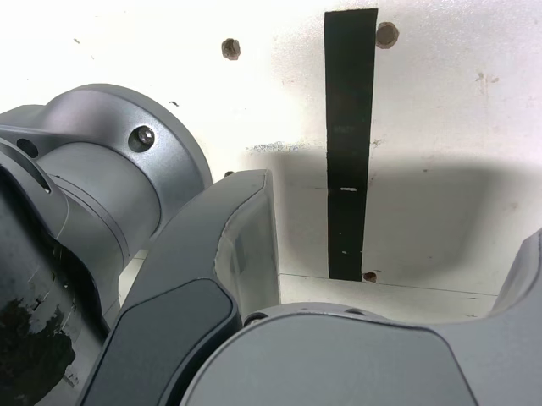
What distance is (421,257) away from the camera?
185 mm

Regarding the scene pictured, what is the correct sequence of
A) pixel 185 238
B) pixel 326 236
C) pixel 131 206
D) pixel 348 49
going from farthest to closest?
pixel 326 236 > pixel 131 206 > pixel 348 49 > pixel 185 238

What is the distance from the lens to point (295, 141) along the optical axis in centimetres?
16.1

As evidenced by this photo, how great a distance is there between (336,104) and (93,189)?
0.112 metres

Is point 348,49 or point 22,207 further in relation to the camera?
point 348,49

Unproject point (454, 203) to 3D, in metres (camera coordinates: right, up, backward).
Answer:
(0.091, 0.000, -0.161)

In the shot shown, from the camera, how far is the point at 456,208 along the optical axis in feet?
0.534

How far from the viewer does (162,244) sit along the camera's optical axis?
86 millimetres

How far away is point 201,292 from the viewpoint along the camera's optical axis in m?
0.072

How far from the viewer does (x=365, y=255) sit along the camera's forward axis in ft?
0.633

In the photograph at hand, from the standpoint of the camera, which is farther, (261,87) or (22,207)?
(261,87)

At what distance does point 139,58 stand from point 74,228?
0.084m

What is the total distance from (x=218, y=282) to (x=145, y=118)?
0.369ft

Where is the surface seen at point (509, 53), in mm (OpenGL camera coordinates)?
(89, 56, -121)

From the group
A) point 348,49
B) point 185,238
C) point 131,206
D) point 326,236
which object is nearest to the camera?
point 185,238

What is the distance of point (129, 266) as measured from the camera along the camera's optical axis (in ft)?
0.802

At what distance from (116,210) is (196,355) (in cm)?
10.5

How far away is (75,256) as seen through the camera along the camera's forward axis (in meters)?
0.120

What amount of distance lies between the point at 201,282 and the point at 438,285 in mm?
169

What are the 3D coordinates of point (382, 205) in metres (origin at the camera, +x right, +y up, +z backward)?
(0.059, -0.001, -0.171)

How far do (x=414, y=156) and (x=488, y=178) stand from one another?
3.5 cm

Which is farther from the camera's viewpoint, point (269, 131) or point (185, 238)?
point (269, 131)

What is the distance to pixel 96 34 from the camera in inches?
5.96
